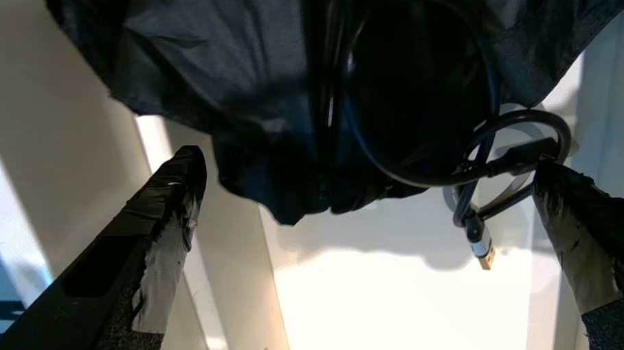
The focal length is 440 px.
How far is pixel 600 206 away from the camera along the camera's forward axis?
98mm

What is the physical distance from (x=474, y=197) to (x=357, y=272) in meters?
0.08

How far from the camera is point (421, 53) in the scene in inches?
5.47

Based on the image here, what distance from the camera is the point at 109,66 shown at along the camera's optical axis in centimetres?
14.8

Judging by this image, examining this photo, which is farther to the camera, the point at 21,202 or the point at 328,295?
the point at 328,295

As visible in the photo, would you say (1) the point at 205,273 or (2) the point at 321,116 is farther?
(1) the point at 205,273

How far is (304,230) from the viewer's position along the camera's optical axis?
25.4cm

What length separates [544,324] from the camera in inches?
9.62

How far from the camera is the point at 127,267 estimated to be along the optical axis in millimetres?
82

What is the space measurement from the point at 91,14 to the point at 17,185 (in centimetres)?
5.8

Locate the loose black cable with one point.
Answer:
[480,170]

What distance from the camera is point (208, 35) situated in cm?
13.5

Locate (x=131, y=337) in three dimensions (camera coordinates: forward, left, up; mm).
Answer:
(78, 32, -29)

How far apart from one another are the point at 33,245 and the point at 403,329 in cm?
20.6

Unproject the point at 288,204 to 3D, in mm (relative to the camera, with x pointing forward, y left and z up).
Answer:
(159, 8, -11)

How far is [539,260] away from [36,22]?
244 mm

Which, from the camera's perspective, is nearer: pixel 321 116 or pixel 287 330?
pixel 321 116

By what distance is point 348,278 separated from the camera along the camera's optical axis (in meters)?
0.26
